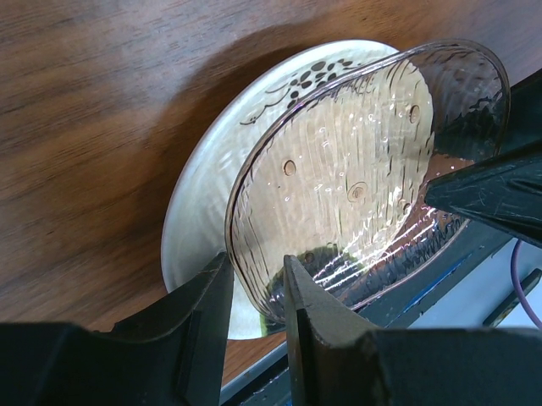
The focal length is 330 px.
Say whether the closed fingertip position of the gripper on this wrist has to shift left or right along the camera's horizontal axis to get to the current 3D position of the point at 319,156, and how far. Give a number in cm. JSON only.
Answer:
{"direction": "right", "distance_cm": 2.7}

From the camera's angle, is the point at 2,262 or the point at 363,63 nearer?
the point at 2,262

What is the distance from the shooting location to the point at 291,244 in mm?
162

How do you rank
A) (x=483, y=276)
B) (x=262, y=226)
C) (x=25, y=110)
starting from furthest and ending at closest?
(x=483, y=276) > (x=262, y=226) > (x=25, y=110)

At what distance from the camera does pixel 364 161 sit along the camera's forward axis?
0.517ft

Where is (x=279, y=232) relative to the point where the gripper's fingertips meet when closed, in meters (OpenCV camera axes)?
(0.010, -0.012, 0.004)

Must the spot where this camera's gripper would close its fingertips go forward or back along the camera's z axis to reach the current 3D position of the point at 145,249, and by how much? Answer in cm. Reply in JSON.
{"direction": "back", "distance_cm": 1.9}

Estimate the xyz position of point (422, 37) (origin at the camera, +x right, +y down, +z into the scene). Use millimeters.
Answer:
(71, -82, 159)

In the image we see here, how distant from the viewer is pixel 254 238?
0.142m

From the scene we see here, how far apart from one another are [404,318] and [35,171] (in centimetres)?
35.8

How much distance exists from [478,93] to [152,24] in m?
0.145

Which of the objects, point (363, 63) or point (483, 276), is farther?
point (483, 276)

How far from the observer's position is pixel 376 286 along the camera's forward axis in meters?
0.214

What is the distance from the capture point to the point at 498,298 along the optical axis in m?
0.628

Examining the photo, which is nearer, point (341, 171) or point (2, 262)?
point (2, 262)

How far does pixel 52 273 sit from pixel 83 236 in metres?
0.017

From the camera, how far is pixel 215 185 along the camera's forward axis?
4.42 inches

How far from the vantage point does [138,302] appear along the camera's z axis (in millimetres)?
141

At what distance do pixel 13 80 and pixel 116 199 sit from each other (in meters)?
0.044

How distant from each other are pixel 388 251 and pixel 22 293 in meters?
0.183

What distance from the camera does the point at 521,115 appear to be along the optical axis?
0.176 meters

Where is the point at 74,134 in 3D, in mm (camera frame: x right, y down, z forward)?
(-59, -21, 95)

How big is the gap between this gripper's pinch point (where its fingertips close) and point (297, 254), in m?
0.027

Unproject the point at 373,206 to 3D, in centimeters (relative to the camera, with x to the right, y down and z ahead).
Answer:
(5.2, 0.1, 17.9)

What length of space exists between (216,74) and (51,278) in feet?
0.297

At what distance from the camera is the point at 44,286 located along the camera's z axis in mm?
113

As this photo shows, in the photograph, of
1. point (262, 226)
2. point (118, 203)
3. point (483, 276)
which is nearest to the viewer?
point (118, 203)
